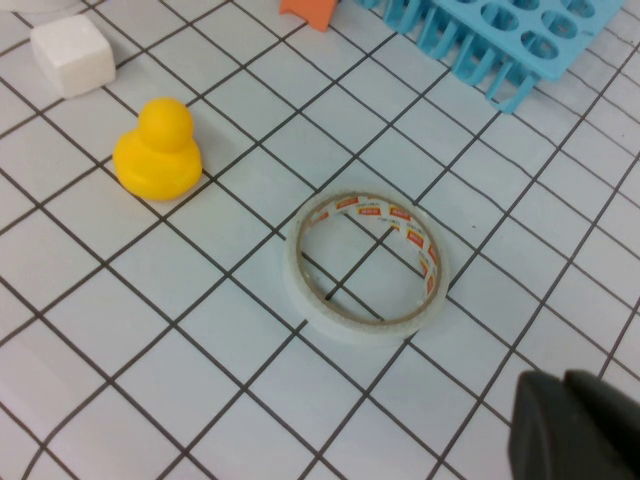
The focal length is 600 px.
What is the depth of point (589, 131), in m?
0.448
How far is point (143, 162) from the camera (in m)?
0.324
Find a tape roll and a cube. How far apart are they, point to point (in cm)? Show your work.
Tape roll: at (390, 209), depth ≈ 35.6 cm
Cube: at (74, 55), depth ≈ 33.6 cm
Difference in the image plane ≈ 19.6 cm
Depth difference = 35.6 - 33.6 = 2.0 cm
Straight-line distance = sqrt(difference in the image plane^2 + depth difference^2) = sqrt(19.6^2 + 2.0^2) = 19.7 cm
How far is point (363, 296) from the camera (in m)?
0.338
